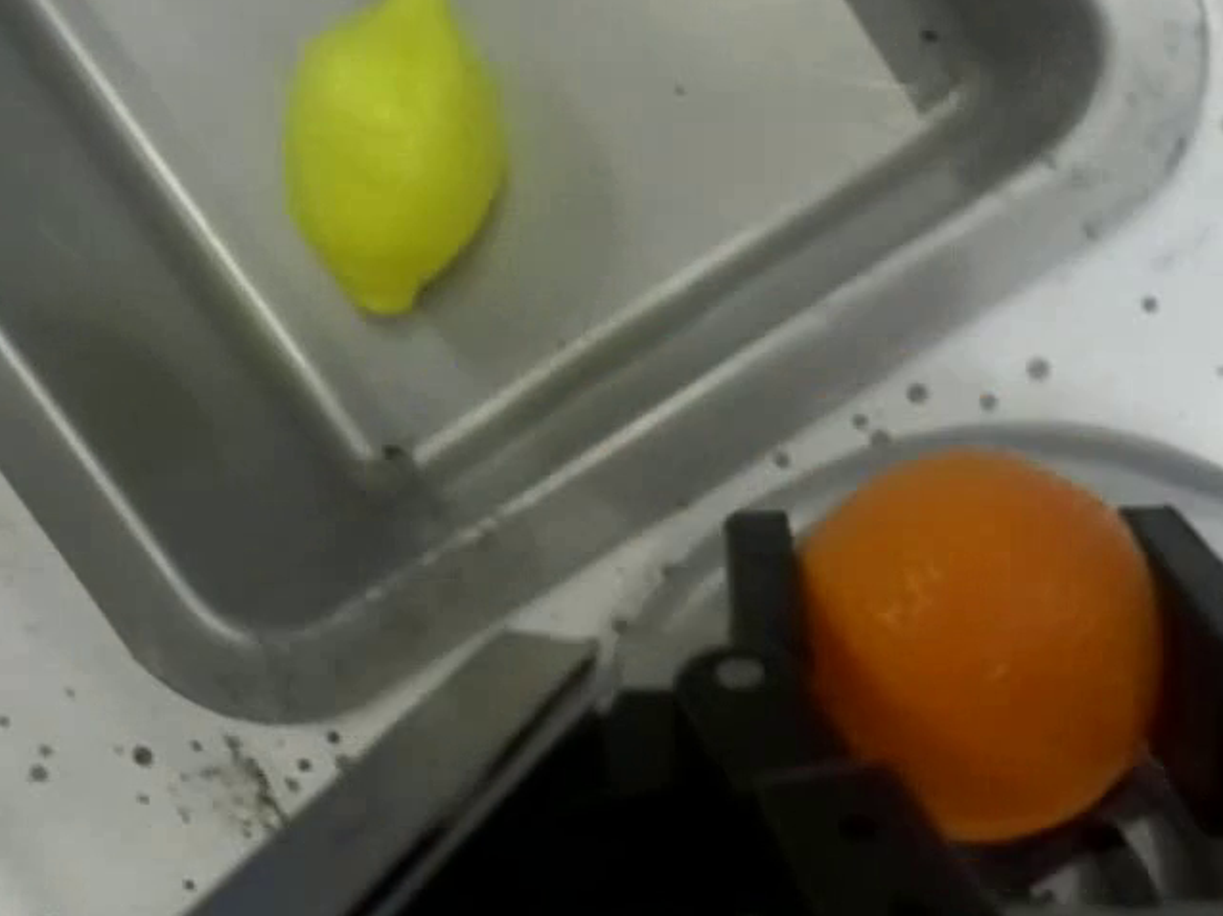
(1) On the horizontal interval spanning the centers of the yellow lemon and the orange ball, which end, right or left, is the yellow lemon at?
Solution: left
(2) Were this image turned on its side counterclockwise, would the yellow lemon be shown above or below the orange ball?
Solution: below
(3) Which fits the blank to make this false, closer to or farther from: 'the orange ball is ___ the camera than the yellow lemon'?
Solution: farther from
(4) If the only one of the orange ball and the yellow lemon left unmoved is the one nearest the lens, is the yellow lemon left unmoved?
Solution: no
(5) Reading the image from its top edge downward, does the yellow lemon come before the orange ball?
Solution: yes
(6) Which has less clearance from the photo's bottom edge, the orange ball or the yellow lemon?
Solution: the orange ball
